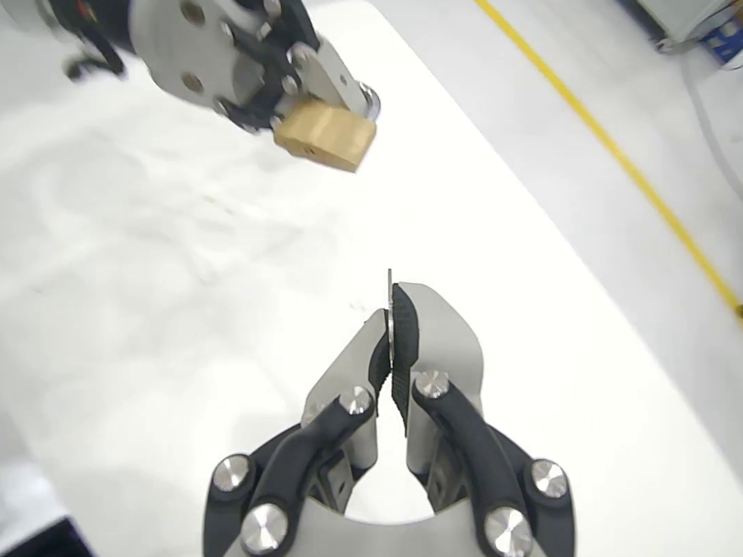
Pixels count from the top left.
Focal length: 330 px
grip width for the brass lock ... 3 cm
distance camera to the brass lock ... 16 cm
